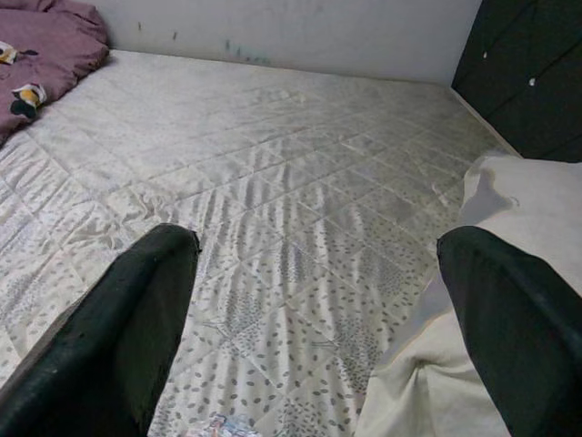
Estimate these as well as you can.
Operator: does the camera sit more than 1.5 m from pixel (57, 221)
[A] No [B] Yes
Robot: [A]
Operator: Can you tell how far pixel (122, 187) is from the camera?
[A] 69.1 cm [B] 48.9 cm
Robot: [A]
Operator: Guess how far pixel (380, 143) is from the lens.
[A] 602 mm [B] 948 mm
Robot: [B]
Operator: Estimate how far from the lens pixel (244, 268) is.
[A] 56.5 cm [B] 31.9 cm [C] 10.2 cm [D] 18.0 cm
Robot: [A]
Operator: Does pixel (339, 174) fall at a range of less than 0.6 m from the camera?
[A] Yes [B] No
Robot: [B]
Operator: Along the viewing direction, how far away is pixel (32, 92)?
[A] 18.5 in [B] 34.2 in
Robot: [B]
